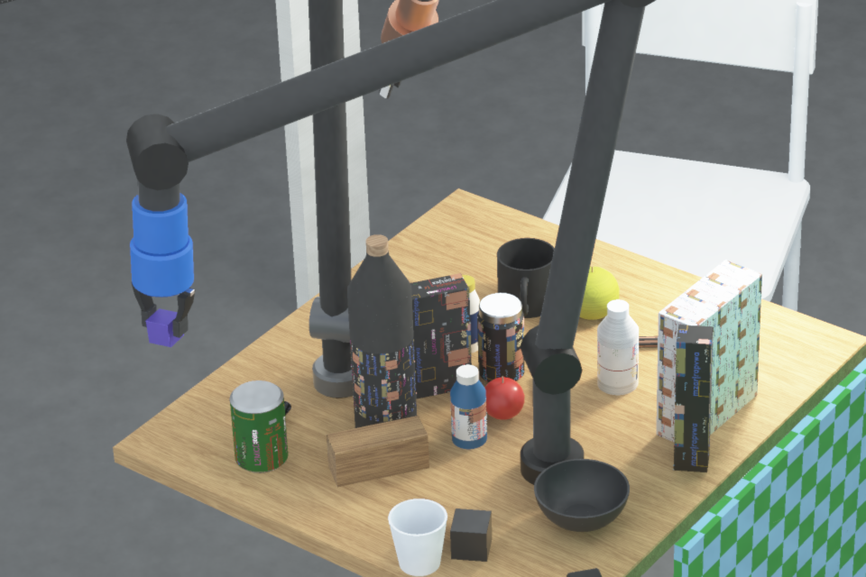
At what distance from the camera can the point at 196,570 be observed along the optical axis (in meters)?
4.903

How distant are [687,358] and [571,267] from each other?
22.1cm

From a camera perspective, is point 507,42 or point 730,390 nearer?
point 730,390

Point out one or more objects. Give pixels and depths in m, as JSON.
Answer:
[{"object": "cup", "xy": [419, 535], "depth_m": 3.599}]

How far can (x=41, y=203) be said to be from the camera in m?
5.929

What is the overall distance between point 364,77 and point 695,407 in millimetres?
704

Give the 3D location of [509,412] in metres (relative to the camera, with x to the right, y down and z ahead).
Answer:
(0.107, 0.174, 3.900)

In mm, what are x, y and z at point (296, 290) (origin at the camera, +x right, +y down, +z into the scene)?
(-270, 4, 5498)

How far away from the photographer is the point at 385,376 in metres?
3.823

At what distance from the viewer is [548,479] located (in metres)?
3.752

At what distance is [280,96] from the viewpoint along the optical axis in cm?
339.0

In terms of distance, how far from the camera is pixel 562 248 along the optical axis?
361.0 cm

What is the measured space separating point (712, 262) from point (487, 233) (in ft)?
2.111

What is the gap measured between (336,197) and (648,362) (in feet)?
1.773

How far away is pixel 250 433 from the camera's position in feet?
12.472

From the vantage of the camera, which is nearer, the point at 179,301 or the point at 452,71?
the point at 179,301

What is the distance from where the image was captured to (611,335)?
12.853 feet

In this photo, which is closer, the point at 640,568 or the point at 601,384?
the point at 640,568
